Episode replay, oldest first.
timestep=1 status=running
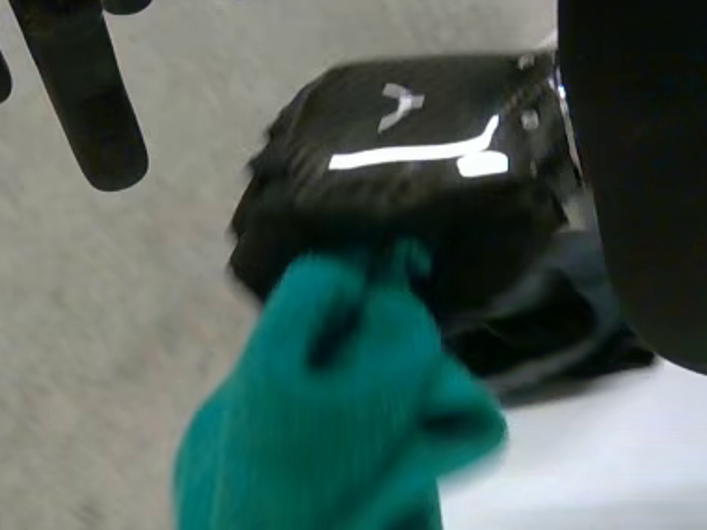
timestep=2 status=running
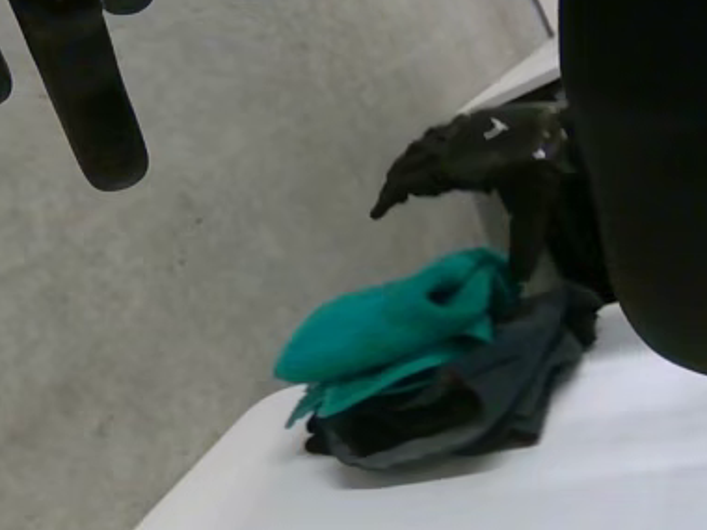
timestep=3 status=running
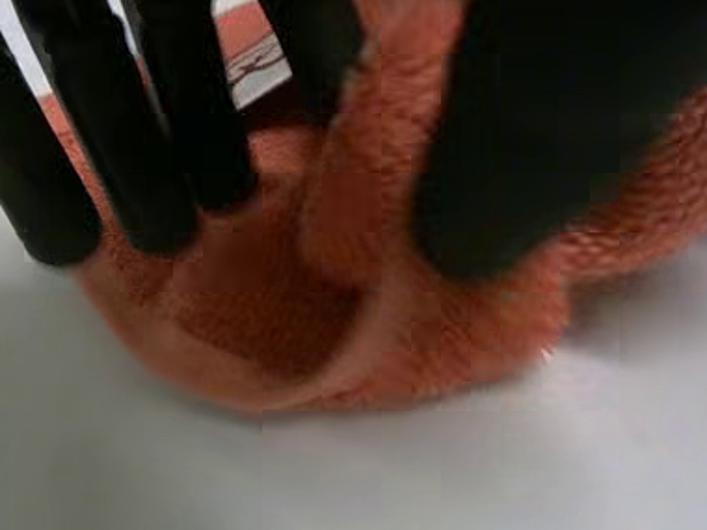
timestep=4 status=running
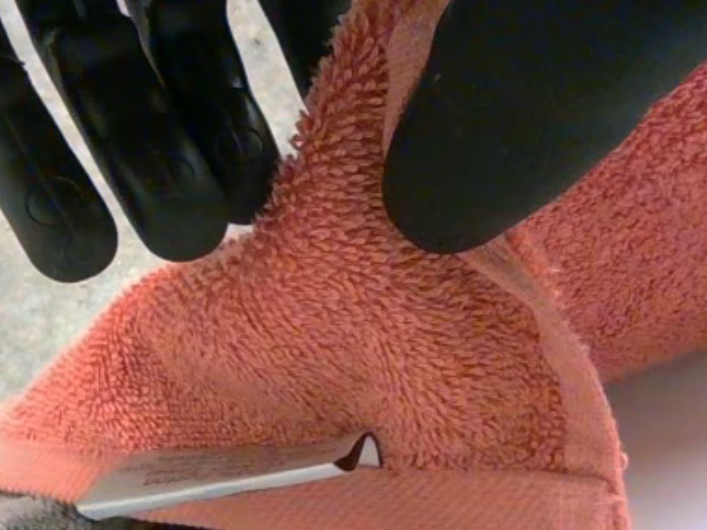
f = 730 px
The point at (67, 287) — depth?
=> Around 59 cm.
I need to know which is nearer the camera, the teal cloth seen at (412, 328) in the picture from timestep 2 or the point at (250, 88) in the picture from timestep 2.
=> It's the teal cloth seen at (412, 328) in the picture from timestep 2.
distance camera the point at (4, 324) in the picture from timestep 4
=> The depth is 57 cm.
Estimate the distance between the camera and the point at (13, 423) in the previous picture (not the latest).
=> I'd estimate 13 cm.
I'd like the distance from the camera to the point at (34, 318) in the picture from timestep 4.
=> Roughly 58 cm.
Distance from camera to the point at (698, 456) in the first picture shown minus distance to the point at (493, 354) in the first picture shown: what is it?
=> That's about -17 cm.
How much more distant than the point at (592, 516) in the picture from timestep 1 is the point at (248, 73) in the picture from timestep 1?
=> Just about 54 cm.
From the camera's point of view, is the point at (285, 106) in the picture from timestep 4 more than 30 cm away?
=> yes
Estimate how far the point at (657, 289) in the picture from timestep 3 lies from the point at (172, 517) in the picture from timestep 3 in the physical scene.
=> Somewhere around 12 cm.
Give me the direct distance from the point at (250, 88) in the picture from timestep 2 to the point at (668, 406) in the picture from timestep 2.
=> Around 82 cm.
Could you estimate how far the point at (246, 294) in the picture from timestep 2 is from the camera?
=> Maybe 101 cm.
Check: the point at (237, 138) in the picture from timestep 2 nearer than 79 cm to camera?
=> no
